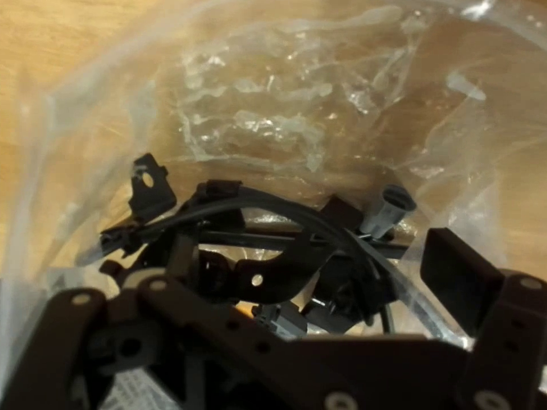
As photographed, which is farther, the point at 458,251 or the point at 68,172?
the point at 68,172

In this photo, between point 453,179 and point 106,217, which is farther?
point 106,217

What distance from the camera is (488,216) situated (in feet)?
0.72

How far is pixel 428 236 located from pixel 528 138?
0.07 meters

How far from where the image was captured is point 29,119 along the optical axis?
0.23m

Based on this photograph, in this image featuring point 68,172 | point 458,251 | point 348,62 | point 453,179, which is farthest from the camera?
point 68,172

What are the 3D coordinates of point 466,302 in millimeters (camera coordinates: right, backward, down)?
(61, -138, 31)

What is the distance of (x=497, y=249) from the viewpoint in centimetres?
23.0

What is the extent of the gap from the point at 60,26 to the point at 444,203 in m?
0.21

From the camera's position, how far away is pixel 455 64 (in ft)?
0.58

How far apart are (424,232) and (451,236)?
0.262 feet

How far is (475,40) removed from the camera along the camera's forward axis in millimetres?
170

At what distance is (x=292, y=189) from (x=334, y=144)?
0.110ft

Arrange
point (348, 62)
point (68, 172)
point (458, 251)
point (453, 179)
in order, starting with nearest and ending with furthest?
1. point (458, 251)
2. point (348, 62)
3. point (453, 179)
4. point (68, 172)

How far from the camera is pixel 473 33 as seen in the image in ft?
0.56

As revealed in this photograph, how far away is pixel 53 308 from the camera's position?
0.10 m

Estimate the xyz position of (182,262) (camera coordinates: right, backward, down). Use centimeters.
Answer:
(-2.8, -12.6, 1.8)

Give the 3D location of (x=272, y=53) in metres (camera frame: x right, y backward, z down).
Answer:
(-0.001, -0.188, -0.068)

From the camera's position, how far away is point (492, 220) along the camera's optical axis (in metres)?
0.22

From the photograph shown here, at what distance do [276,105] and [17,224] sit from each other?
0.21m

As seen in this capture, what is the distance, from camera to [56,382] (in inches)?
3.00

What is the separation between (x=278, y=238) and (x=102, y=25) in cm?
13.4

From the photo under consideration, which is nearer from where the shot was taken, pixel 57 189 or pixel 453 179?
pixel 453 179
